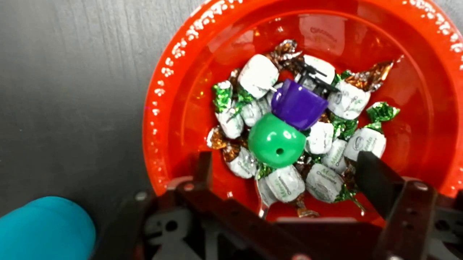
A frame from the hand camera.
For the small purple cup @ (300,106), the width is 2.9 centimeters.
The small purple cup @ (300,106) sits 14.5 centimeters from the camera.
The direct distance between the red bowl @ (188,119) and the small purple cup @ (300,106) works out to 6.4 centimeters.
